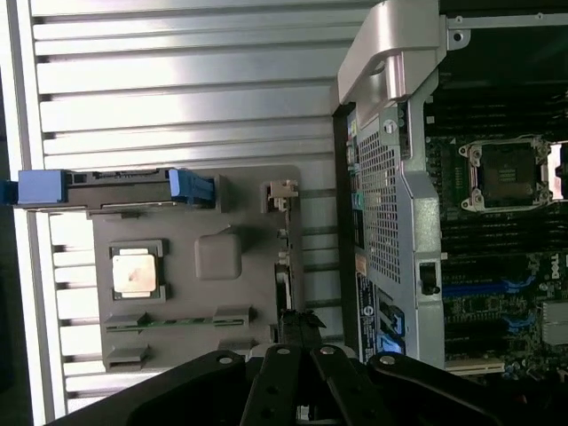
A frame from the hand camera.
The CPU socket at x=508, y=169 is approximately 3.2 inches in width.
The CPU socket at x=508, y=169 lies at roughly 14.2 inches from the camera.
